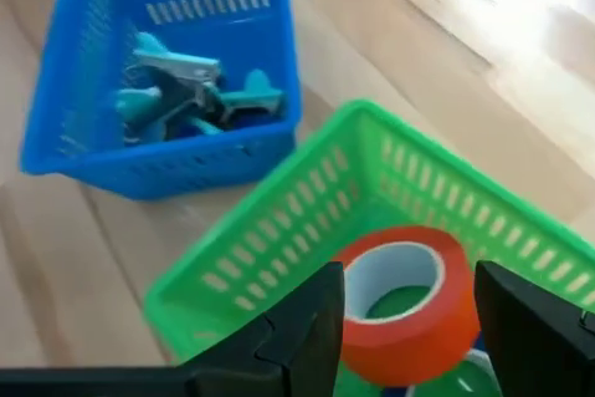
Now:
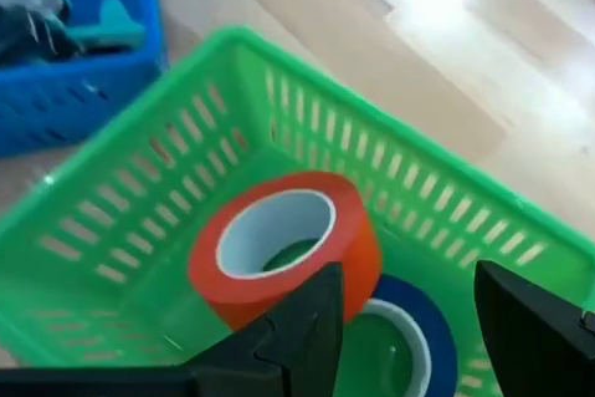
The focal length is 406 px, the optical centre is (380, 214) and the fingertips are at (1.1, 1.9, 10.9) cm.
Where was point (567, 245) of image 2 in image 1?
out of view
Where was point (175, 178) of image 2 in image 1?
[301, 225]
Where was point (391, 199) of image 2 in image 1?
[490, 255]
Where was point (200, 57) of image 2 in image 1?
[332, 128]
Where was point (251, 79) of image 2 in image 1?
[369, 141]
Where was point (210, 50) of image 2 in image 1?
[340, 120]
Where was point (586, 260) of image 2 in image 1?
out of view
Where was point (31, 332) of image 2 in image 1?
[193, 346]
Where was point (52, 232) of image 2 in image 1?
[212, 269]
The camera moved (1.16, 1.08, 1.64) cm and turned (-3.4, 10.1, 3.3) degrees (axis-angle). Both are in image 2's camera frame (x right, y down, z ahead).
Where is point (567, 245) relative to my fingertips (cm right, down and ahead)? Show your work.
Match in image 1: out of view, so can't triangulate
Depth by eye ~ 12.8 cm
Right of the camera = (x - centre x) * depth / focal length = (567 - 380) * 12.8 / 406 = 5.9 cm
Down from the camera = (y - centre y) * depth / focal length = (245 - 214) * 12.8 / 406 = 1.0 cm
From the fingertips = (right, down, depth) - fingertips = (5.9, 1.0, 12.8) - (1.1, 1.9, 10.9) = (4.8, -0.9, 1.9) cm
Between the fingers? no
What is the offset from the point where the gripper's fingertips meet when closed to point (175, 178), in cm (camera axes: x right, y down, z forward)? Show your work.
Match in image 1: (301, 225)
Lens distortion: small
With the camera's turn undone = (301, 225) rotated by (3.4, -10.1, -3.3) degrees = (223, 208)
Shift in x = 223 - 175 = 48 px
Pixels from centre = 223 - 380 = -157 px
Depth = (focal length * move right - pixels from centre * move ahead) / shift = (406 * 1.16 - (-157) * 1.64) / 48 = (470.96 - (-257.48)) / 48 = 728.44 / 48 = 15.2 cm
Right of the camera = (x - centre x) * depth / focal length = (175 - 380) * 15.2 / 406 = -7.7 cm
Down from the camera = (y - centre y) * depth / focal length = (178 - 214) * 15.2 / 406 = -1.3 cm
From the fingertips = (right, down, depth) - fingertips = (-7.7, -1.3, 15.2) - (1.1, 1.9, 10.9) = (-8.8, -3.2, 4.3) cm
Between the fingers? no
